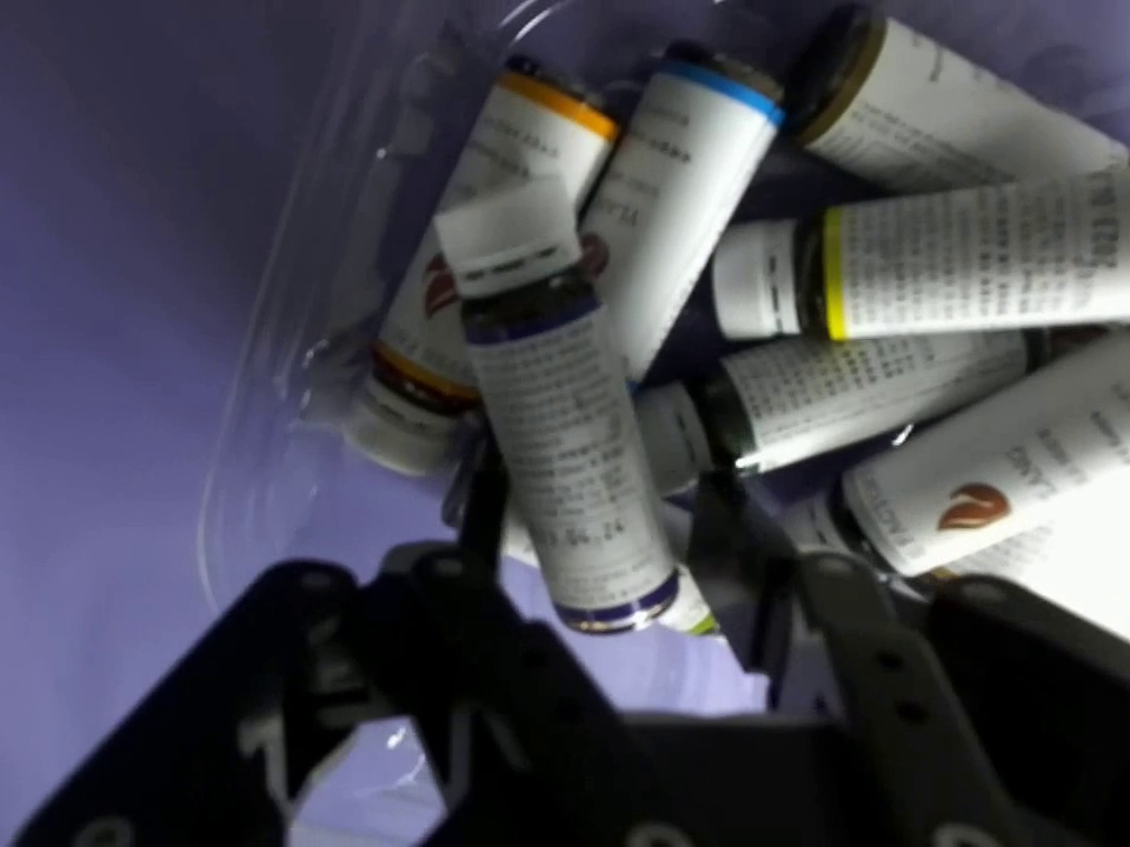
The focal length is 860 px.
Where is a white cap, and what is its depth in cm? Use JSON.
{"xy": [509, 239], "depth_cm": 13.3}
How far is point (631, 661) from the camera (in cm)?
20.5
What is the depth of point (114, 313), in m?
0.18
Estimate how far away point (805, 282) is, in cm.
15.3
